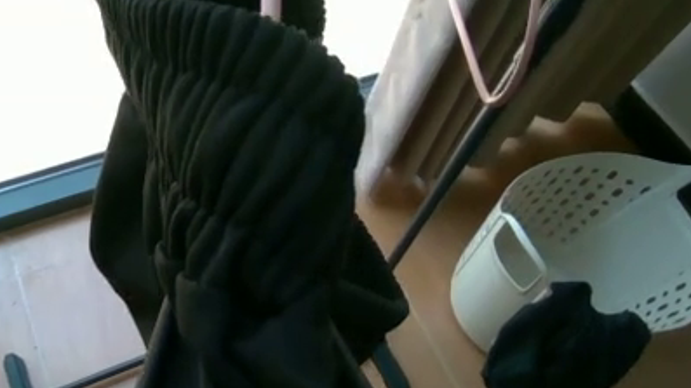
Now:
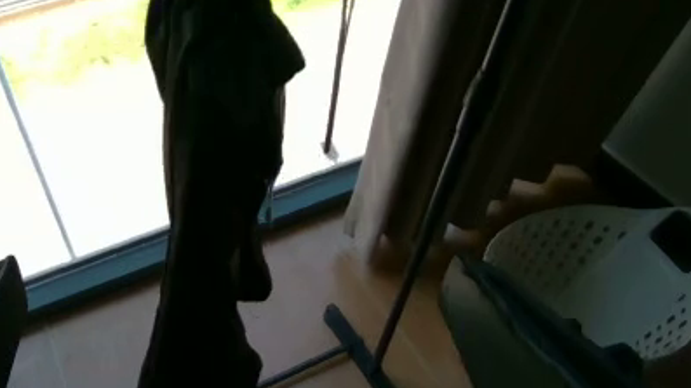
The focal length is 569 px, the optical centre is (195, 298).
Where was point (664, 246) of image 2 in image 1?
[689, 207]
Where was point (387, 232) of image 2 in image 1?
[393, 163]
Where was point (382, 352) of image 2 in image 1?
hidden
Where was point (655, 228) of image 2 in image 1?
[684, 187]
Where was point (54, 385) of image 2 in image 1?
[14, 305]
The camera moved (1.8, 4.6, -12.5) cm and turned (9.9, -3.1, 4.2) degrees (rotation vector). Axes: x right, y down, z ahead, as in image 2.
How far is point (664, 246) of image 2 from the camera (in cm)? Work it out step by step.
Same point in image 1: (689, 207)
Lens distortion: too large to triangulate
Depth by eye ~ 117.3 cm
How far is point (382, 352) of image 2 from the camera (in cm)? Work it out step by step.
Same point in image 1: hidden, so can't triangulate
Depth by eye ~ 125.6 cm
